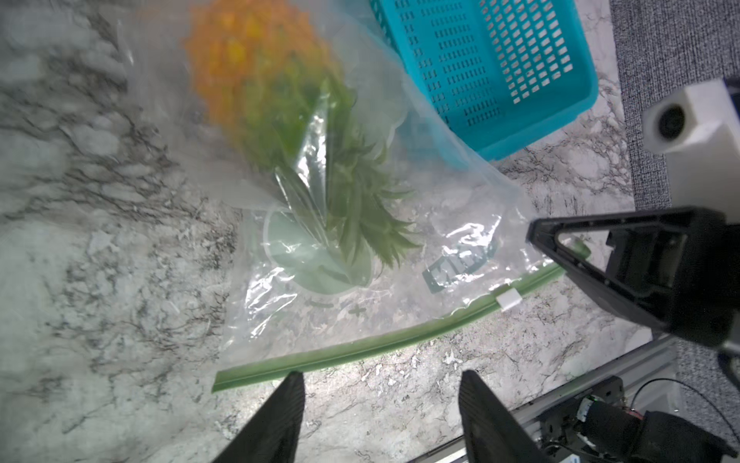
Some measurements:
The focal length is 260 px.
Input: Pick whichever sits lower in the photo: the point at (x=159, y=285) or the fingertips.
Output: the fingertips
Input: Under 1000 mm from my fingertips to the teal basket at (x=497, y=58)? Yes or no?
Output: yes
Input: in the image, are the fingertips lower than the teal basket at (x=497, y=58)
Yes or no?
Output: yes
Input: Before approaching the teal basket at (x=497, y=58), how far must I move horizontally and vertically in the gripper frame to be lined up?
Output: right 175 mm and up 133 mm
